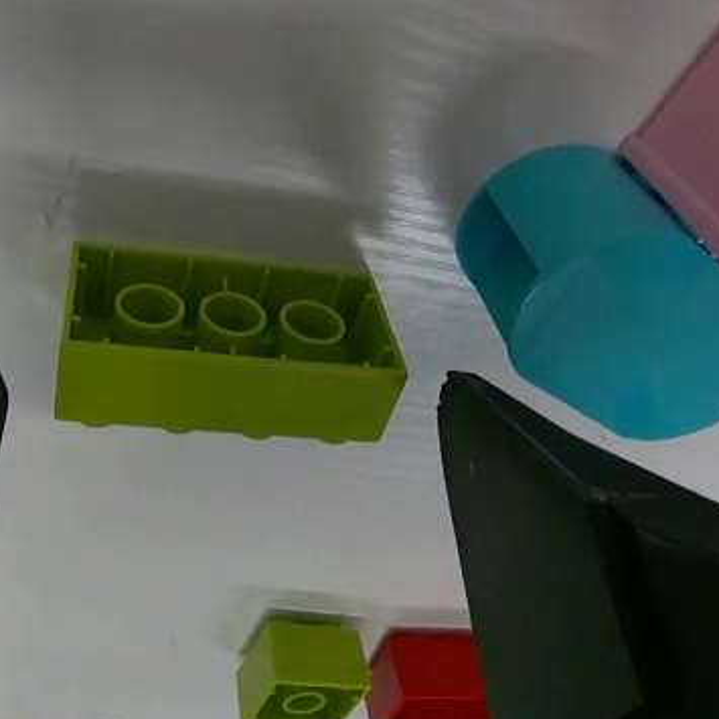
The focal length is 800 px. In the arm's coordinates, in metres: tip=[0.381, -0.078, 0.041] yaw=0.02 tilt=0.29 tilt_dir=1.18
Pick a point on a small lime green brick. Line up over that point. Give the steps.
Small lime green brick: at (304, 675)
Spot straight below the gripper: (210, 385)
Error right in the picture ≈ 0.026 m
Error up in the picture ≈ -0.127 m
Picture right, in the arm's axes = (cos(yaw), sin(yaw)) = (cos(0.02), sin(0.02)) = (1.000, 0.020)
Picture up, in the arm's axes = (-sin(yaw), cos(yaw)) = (-0.020, 1.000)
Move = error right · picture right + error up · picture up = 0.026 · (1.000, 0.020) + (-0.127) · (-0.020, 1.000) = (0.029, -0.126) m
New position = tip + move = (0.381, -0.078) + (0.029, -0.126) = (0.410, -0.204) m
Length of the move = √(0.029² + (-0.126)²) = 0.129 m
Lined up before the move (within 0.02 m)? 0.129 ≥ 0.02, so no
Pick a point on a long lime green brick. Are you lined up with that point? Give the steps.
Long lime green brick: at (177, 341)
Spot straight below the gripper: (210, 385)
Error right in the picture ≈ -0.005 m
Error up in the picture ≈ 0.007 m
Picture right, in the arm's axes = (cos(yaw), sin(yaw)) = (cos(0.02), sin(0.02)) = (1.000, 0.020)
Picture up, in the arm's axes = (-sin(yaw), cos(yaw)) = (-0.020, 1.000)
Move = error right · picture right + error up · picture up = -0.005 · (1.000, 0.020) + 0.007 · (-0.020, 1.000) = (-0.005, 0.007) m
New position = tip + move = (0.381, -0.078) + (-0.005, 0.007) = (0.376, -0.071) m
Length of the move = √((-0.005)² + 0.007²) = 0.009 m
Lined up (within 0.02 m)? 0.009 < 0.02, so yes
